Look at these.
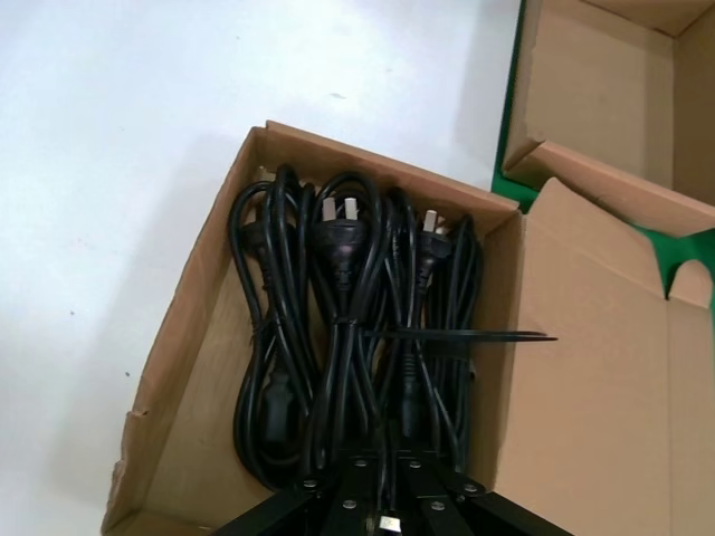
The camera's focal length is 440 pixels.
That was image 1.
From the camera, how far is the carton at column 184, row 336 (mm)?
252 mm
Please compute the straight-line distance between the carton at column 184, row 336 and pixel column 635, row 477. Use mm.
317 mm
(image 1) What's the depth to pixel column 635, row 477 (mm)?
303 mm
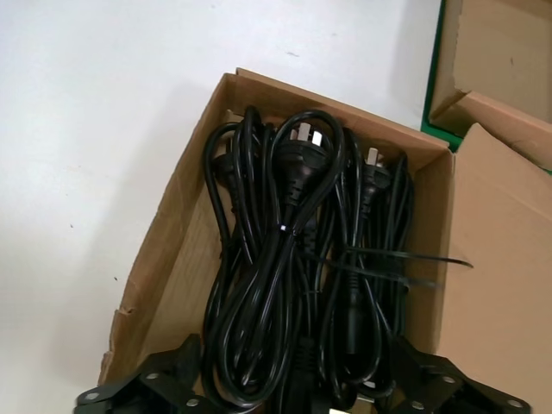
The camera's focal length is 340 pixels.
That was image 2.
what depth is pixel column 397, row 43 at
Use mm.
355 mm
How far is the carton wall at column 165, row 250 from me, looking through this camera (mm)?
232 mm
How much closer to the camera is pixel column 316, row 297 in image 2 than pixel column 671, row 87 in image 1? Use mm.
199 mm
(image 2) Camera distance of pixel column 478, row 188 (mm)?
274 mm
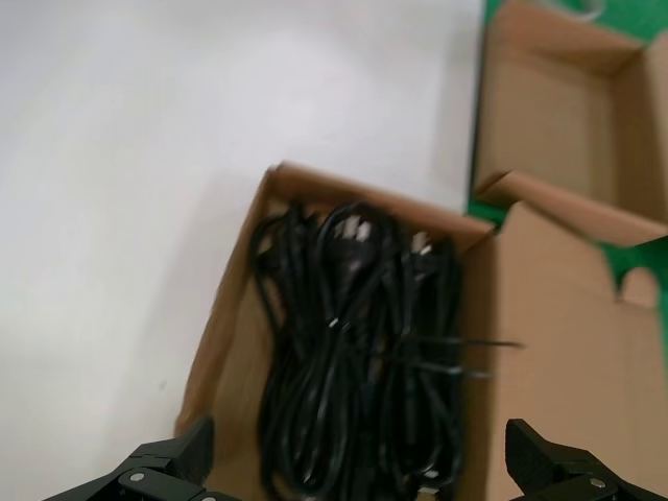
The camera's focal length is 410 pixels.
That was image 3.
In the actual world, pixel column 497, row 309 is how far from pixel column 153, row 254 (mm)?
266 mm
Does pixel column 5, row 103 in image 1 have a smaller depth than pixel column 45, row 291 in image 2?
no
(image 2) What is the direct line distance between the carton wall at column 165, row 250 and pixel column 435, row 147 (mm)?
220 mm
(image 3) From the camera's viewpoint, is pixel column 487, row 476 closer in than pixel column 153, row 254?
yes
